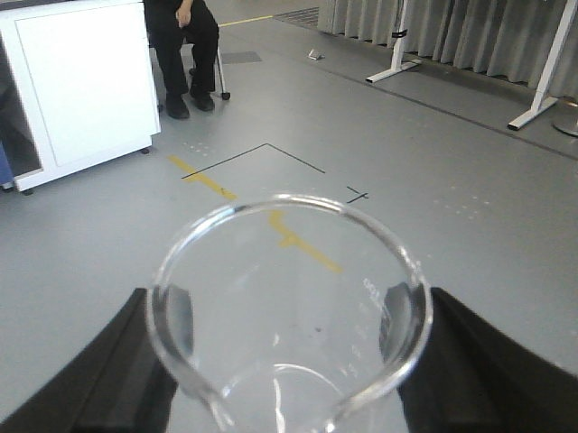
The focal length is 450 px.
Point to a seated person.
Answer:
(185, 46)

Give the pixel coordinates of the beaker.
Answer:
(289, 307)

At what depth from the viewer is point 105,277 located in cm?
153.6

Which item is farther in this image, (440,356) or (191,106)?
(191,106)

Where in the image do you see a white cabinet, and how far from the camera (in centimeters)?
[82, 91], 187.6 centimeters

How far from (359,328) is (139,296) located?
13.6 cm

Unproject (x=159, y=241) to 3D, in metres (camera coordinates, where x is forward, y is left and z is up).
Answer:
(1.694, 0.482, -0.148)

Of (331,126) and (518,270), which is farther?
(331,126)

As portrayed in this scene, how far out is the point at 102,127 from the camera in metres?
2.011

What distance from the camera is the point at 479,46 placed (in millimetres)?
3266

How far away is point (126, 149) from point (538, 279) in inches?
71.95

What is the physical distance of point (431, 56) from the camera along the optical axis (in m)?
3.592

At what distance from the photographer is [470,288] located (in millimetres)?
1559

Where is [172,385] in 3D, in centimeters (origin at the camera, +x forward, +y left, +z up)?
(11.2, 2.8, -4.6)

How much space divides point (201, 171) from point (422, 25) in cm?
239.7

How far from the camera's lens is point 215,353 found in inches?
11.16

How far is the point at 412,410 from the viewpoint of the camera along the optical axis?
103 millimetres

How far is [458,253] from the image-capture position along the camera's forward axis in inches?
67.26

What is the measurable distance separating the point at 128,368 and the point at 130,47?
2071mm

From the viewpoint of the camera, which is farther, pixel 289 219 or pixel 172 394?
pixel 289 219
